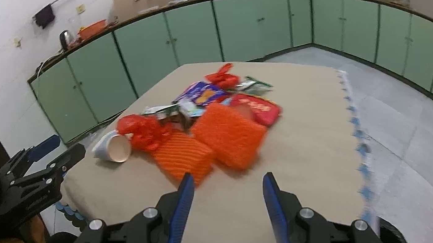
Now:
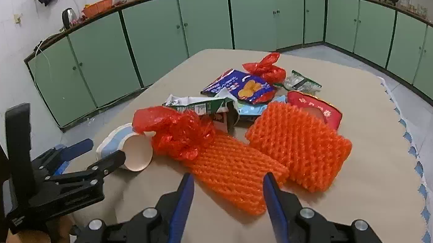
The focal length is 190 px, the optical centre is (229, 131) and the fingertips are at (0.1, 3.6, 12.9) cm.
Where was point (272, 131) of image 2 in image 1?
[207, 125]
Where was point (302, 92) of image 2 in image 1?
[247, 93]
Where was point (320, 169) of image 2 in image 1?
[237, 150]
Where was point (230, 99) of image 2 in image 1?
[180, 104]
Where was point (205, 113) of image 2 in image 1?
[166, 117]
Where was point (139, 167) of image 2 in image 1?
[122, 159]
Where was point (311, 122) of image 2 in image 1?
[231, 115]
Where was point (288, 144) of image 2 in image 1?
[216, 134]
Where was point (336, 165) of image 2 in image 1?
[250, 146]
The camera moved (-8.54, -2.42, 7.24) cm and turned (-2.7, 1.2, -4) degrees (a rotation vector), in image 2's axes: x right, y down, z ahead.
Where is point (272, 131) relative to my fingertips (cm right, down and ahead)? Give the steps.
In image 1: (207, 125)
Lens distortion: small
With the camera's turn undone = (207, 125) rotated by (2.7, -1.2, 4) degrees = (204, 114)
Disparity in x = 204 - 272 = -68 px
Pixels from centre = 204 - 229 = -25 px
Depth = (focal length * move right - pixels from centre * move ahead) / disparity = (190 * (-8.54) - (-25) * 7.24) / (-68) = (-1622.6 - (-181)) / (-68) = -1441.6 / (-68) = 21.2 cm
Right of the camera = (x - centre x) * depth / focal length = (272 - 229) * 21.2 / 190 = 4.8 cm
Down from the camera = (y - centre y) * depth / focal length = (131 - 131) * 21.2 / 190 = 0.0 cm
From the fingertips = (right, down, depth) - fingertips = (4.8, 0.0, 21.2) - (0.1, 3.6, 12.9) = (4.7, -3.6, 8.3) cm
Between the fingers? no
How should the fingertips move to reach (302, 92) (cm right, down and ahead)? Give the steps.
In image 1: (247, 93)
Lens distortion: too large to triangulate
Depth by eye ~ 30.5 cm
Right of the camera ~ 12.6 cm
Down from the camera ~ -6.7 cm
From the fingertips = (right, down, depth) - fingertips = (12.6, -6.7, 30.5) - (0.1, 3.6, 12.9) = (12.5, -10.3, 17.6) cm
Between the fingers? no
